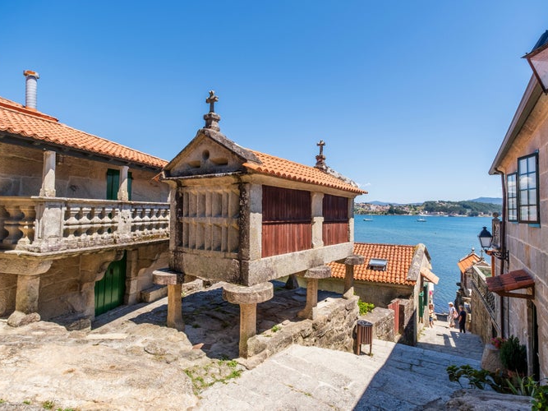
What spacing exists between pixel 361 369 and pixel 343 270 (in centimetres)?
943

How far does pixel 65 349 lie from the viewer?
5.13 m

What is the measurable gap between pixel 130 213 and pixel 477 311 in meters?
16.5

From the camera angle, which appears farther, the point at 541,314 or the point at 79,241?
the point at 79,241

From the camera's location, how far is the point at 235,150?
5.99 m

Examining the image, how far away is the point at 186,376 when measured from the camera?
193 inches

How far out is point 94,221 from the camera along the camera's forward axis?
281 inches

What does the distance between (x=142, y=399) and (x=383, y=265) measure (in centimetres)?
1335

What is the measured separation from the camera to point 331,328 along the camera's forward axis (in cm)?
819

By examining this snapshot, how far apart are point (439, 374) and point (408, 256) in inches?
388

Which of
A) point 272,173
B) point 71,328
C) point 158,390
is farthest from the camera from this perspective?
point 71,328

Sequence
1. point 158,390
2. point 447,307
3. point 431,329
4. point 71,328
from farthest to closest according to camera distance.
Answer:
point 447,307 → point 431,329 → point 71,328 → point 158,390

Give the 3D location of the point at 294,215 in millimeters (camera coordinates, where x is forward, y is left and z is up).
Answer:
(7159, -500, -246)

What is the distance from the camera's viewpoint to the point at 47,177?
6.40 metres

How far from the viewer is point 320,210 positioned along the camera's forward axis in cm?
804

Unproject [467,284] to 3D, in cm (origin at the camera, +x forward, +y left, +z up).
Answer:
(2281, -1516, -619)

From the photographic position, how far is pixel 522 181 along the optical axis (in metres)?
5.93

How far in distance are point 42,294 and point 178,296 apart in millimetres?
3137

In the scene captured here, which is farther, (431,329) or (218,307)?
(431,329)

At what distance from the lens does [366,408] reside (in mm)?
4558

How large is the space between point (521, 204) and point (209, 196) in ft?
21.6

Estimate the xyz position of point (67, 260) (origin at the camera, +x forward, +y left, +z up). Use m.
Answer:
(7.71, 5.18, -1.39)

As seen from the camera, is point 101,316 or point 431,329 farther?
point 431,329
